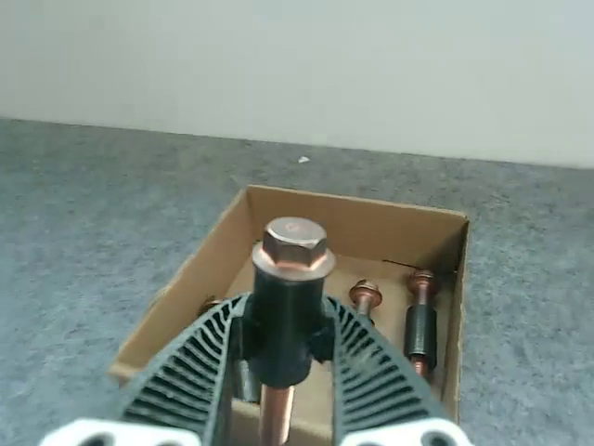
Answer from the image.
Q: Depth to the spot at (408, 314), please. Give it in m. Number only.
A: 0.25
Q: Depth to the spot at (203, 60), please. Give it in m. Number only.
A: 0.42
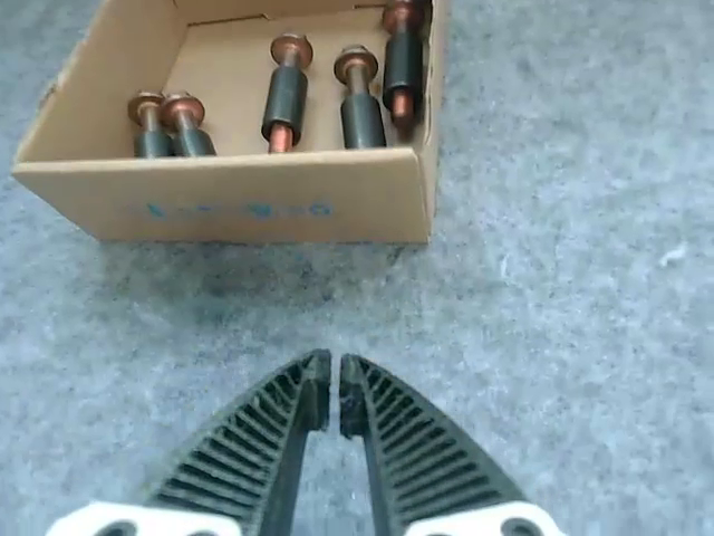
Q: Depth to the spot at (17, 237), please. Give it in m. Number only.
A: 0.24
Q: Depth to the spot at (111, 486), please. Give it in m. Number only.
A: 0.18
